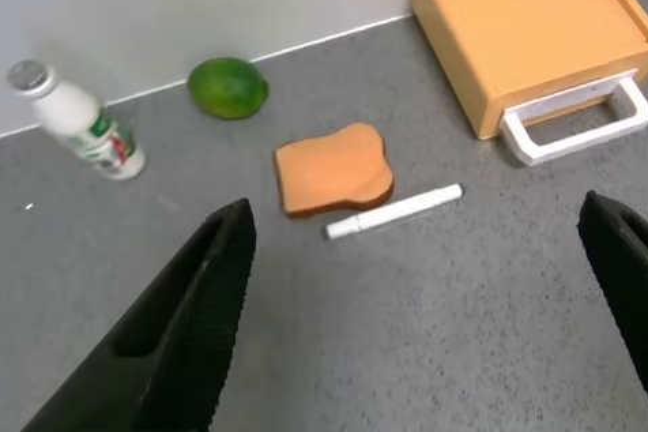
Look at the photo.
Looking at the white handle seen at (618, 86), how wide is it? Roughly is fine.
roughly 62 millimetres
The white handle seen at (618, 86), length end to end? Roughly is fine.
Somewhere around 147 millimetres.
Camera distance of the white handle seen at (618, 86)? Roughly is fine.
Maybe 452 millimetres.
